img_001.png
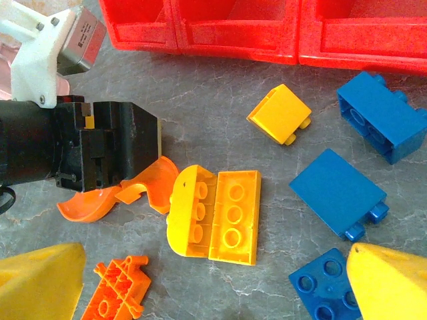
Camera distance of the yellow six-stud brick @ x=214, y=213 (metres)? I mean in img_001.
Around 0.200 m.

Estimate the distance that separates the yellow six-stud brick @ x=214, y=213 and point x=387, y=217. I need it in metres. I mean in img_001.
Approximately 0.113 m.

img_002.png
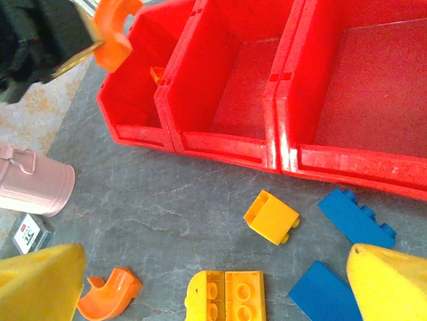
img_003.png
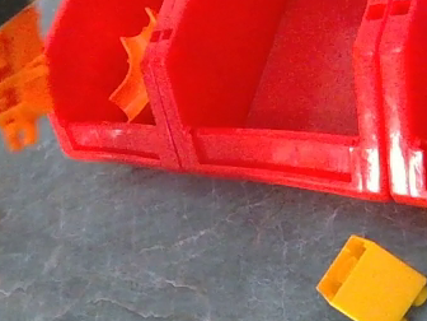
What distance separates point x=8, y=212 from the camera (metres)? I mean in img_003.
Looks like 0.436 m.

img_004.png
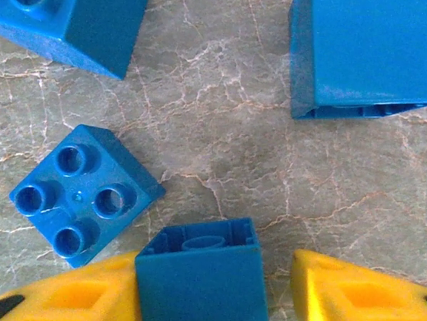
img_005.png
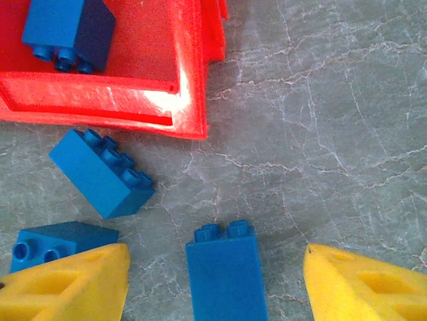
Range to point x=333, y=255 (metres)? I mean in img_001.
The camera is 0.139 m from point x=333, y=255.

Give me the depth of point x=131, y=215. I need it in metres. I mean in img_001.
The camera is 0.248 m from point x=131, y=215.

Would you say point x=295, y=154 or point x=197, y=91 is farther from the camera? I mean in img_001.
It would be point x=197, y=91.

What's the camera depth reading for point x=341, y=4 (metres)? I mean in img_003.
The depth is 0.306 m.

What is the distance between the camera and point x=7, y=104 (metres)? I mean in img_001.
I'd estimate 0.159 m.

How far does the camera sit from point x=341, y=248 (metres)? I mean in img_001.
0.156 m or so.

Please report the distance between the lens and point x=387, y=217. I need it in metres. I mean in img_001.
Looks like 0.150 m.

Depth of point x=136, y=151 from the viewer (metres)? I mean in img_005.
0.161 m or so.

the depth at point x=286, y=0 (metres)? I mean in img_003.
Looks like 0.331 m.

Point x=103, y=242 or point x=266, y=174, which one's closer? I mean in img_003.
Closer: point x=266, y=174

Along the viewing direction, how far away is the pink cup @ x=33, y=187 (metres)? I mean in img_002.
Looks like 0.375 m.

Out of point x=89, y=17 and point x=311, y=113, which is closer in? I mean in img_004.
Point x=89, y=17 is closer.

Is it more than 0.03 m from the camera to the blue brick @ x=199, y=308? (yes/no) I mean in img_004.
yes

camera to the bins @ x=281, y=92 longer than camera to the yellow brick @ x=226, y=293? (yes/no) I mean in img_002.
no

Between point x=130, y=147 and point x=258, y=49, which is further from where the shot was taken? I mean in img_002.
Point x=130, y=147.

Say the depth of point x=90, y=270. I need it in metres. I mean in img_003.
0.344 m.

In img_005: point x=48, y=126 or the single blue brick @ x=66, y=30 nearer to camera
That's the single blue brick @ x=66, y=30.

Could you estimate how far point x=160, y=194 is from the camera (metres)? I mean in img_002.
Somewhere near 0.317 m.

